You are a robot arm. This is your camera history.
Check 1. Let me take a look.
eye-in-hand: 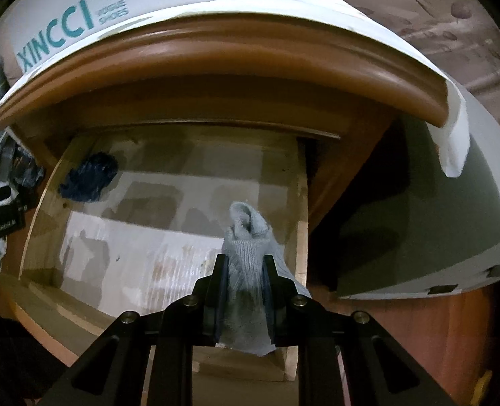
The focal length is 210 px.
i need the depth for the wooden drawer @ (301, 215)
18.5 cm
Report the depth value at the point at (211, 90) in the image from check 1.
11.2 cm
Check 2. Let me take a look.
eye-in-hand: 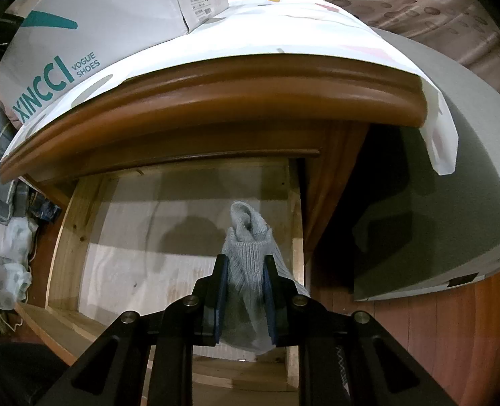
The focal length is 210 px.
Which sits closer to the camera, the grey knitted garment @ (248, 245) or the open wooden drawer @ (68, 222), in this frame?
The grey knitted garment
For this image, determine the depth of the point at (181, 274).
25.2 cm
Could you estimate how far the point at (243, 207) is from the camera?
13.9 cm
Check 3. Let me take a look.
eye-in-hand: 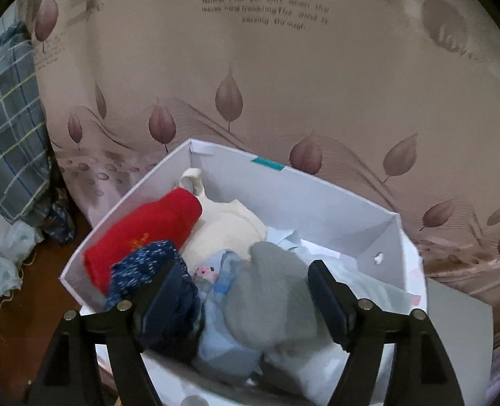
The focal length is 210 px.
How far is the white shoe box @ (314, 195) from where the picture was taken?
25.1 cm
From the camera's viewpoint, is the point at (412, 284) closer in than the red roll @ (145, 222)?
No
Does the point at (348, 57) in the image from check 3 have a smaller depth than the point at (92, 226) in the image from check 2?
Yes
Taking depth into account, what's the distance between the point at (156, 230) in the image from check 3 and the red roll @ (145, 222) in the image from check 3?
1.2 cm
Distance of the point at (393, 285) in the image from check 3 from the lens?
17.2 cm
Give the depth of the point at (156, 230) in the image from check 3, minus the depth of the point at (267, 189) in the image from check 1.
-11.8 cm
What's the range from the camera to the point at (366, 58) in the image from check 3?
18.4 cm
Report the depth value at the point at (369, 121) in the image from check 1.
11.6 cm
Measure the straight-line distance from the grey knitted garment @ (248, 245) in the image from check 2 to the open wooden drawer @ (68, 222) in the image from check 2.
32.7 cm
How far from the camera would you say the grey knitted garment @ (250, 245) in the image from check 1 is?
11.6 cm
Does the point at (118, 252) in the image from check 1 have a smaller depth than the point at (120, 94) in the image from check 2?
No
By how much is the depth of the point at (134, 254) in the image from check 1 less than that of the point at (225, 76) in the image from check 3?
4.8 cm
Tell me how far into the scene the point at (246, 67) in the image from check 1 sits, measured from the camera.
6.9 cm
